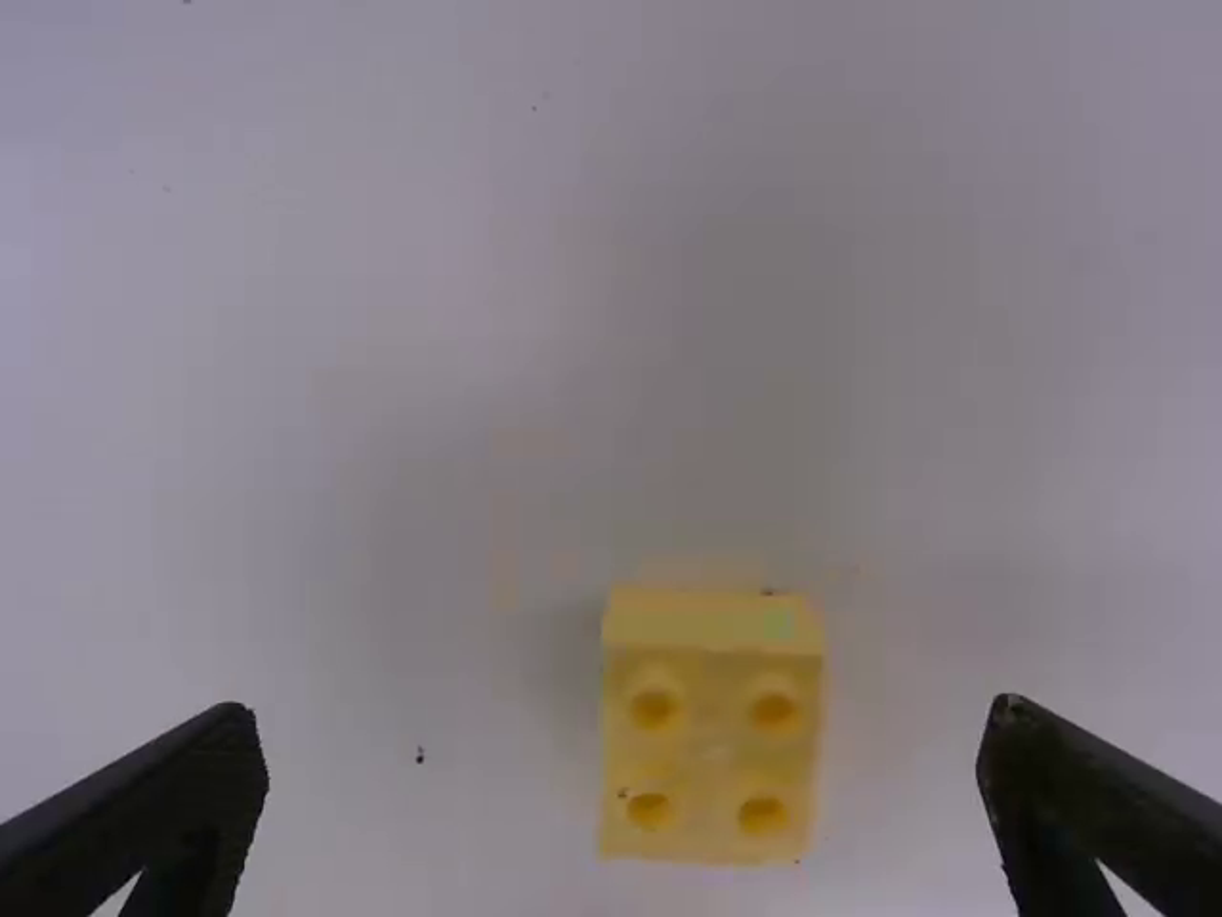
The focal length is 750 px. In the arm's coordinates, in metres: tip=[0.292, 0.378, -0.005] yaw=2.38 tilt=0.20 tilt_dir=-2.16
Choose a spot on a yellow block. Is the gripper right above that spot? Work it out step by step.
Yellow block: at (711, 673)
Going straight down, the gripper lands at: (620, 714)
Error right in the image ≈ 0.012 m
Error up in the image ≈ 0.006 m
Image right, in the arm's axes = (cos(yaw), sin(yaw)) = (cos(2.38), sin(2.38)) = (-0.724, 0.690)
Image up, in the arm's axes = (-sin(yaw), cos(yaw)) = (-0.690, -0.724)
Move = error right × image right + error up × image up = 0.012 × (-0.724, 0.690) + 0.006 × (-0.690, -0.724) = (-0.013, 0.004) m
New position = tip + move = (0.292, 0.378) + (-0.013, 0.004) = (0.279, 0.382) m
Distance to move = √((-0.013)² + 0.004²) = 0.014 m
Lined up (within 0.02 m)? 0.014 < 0.02, so yes
